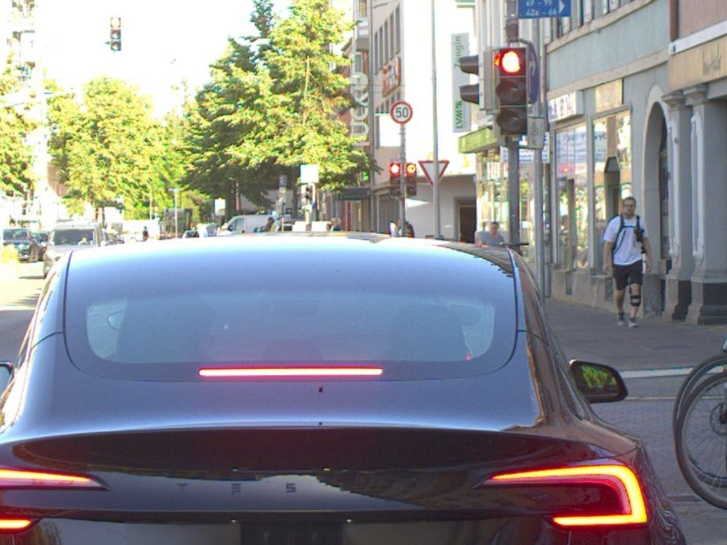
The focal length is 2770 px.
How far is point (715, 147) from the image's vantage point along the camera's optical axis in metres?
39.1

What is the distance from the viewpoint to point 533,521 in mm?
5773

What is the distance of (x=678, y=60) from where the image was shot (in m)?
41.7

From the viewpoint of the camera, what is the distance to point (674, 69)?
1670 inches

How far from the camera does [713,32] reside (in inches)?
1535

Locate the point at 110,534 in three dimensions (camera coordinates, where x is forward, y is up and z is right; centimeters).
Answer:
(575, -54, -53)

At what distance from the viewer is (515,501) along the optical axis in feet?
18.9

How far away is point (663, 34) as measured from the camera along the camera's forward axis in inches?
1708

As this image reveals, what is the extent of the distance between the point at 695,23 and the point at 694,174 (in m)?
2.19

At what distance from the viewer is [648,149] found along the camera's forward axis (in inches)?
1812

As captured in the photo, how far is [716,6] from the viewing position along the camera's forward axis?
38590mm

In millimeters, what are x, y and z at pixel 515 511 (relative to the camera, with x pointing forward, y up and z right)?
(5710, -489, 313)

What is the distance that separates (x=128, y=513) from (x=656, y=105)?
1526 inches

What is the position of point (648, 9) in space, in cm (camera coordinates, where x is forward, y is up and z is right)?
(4485, 423, 460)
